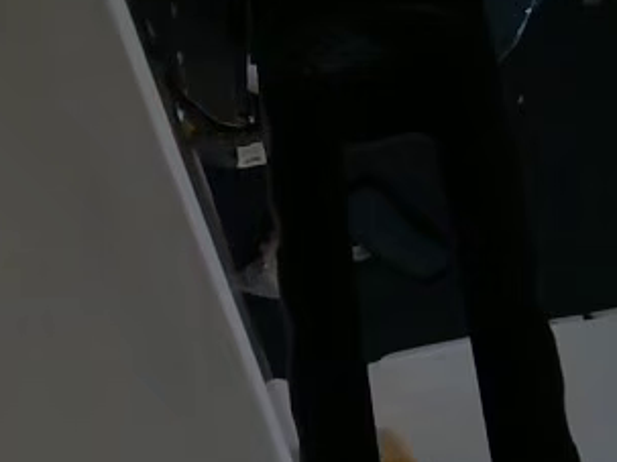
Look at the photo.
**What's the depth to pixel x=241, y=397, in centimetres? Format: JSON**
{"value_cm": 88.2}

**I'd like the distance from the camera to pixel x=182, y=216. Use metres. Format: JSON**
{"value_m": 0.779}

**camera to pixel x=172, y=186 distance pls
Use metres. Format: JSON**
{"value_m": 0.766}

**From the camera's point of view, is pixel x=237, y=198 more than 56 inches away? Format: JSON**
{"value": false}

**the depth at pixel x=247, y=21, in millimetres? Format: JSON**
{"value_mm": 74}

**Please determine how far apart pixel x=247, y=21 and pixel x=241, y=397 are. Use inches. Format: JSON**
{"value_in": 32.9}

